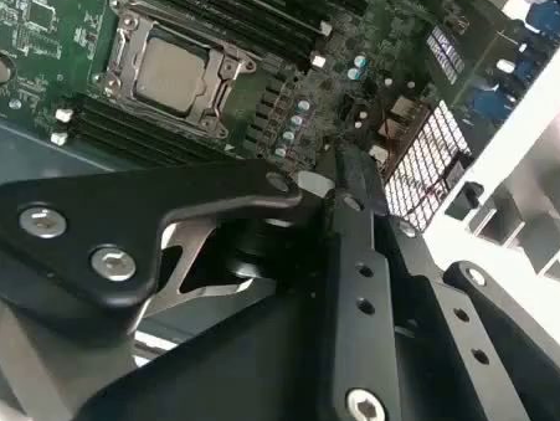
In camera coordinates, the spot at pixel <101, 55> has a depth of 34 cm.
Seen from the camera, the spot at pixel <13, 72> lies at a depth of 36 cm.
From where the picture was taken, the spot at pixel <527, 32> is about 20 cm away.
The distance from the camera to the spot at pixel <152, 124> is 37 cm.
The range from the camera to the spot at pixel <358, 113> is 34 cm.
The z-distance from the camera to the spot at pixel <26, 20> is 34 cm.
